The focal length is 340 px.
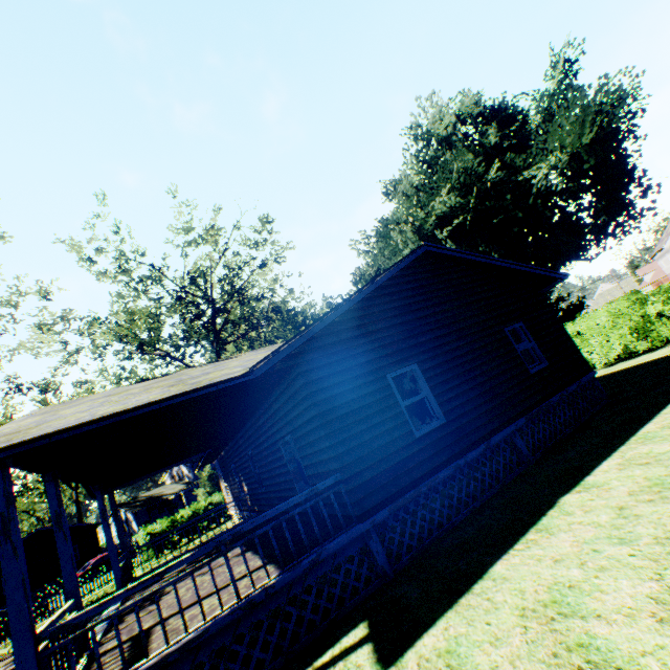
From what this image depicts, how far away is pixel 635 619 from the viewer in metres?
3.32

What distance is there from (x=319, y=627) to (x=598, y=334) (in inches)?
760

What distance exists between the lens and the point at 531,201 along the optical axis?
2728 centimetres

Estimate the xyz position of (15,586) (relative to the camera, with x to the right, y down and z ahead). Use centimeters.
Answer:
(-423, 333, 443)

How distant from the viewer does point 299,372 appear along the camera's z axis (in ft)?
24.0

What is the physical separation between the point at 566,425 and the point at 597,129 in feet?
77.5

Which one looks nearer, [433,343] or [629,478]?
[629,478]

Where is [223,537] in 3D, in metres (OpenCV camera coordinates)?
(-1.85, 3.37, 5.57)

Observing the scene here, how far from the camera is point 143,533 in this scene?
24438mm

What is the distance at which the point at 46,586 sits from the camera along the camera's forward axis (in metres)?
34.1

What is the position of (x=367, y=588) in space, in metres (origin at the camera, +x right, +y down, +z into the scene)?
(0.60, 4.63, 6.11)

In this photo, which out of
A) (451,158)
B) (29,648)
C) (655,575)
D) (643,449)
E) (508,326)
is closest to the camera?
(655,575)

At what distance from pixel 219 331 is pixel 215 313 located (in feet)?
11.1

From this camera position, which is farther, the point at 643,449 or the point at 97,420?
the point at 643,449

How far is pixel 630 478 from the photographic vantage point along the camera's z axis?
5914 mm

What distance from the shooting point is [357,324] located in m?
8.49

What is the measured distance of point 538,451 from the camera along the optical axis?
9.19 metres

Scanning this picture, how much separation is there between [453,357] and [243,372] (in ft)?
19.1

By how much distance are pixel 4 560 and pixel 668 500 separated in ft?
30.5

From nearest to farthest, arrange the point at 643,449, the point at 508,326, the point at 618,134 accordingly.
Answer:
the point at 643,449 → the point at 508,326 → the point at 618,134

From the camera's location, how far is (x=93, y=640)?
4543 millimetres

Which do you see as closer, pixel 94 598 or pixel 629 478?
pixel 629 478

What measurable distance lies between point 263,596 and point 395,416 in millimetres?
4197
